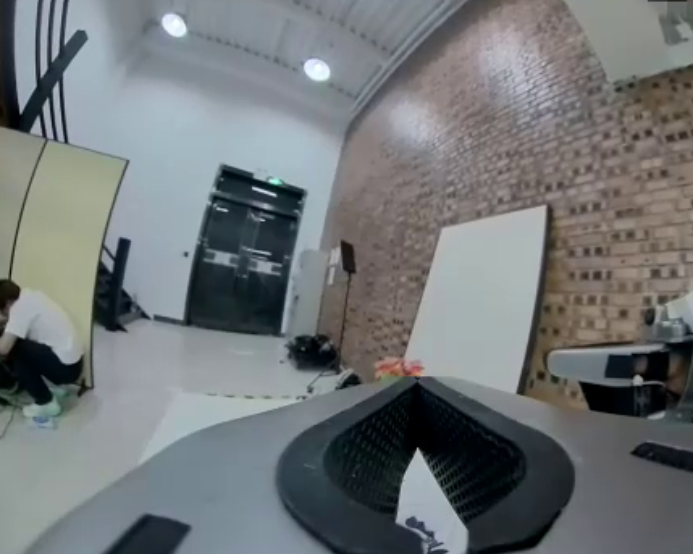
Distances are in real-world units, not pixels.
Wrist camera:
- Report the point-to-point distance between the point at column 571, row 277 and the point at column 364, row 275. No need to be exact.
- 2.4 m
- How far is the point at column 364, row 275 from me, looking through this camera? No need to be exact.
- 3.2 m
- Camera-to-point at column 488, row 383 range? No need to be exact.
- 1.0 m
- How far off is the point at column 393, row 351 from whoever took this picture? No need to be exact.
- 2.3 m
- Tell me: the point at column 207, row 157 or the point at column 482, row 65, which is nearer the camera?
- the point at column 482, row 65
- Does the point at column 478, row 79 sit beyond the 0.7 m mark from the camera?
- yes
